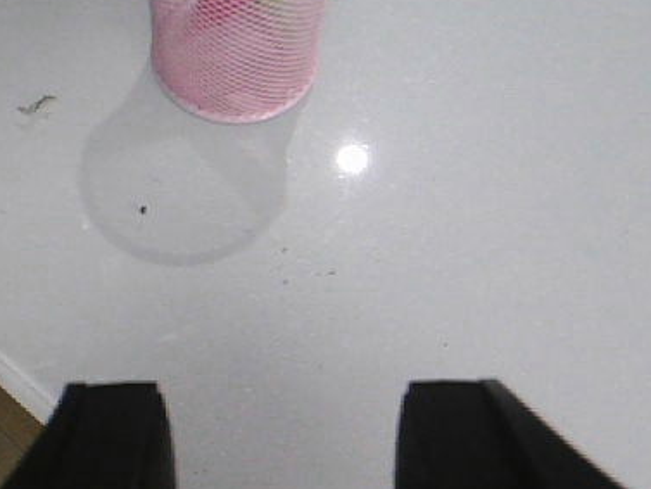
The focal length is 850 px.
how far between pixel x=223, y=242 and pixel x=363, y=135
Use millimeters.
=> 87
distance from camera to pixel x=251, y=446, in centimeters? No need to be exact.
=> 33
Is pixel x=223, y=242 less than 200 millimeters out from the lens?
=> nope
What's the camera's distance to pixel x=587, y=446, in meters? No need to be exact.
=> 0.35
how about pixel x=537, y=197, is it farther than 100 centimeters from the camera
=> nope
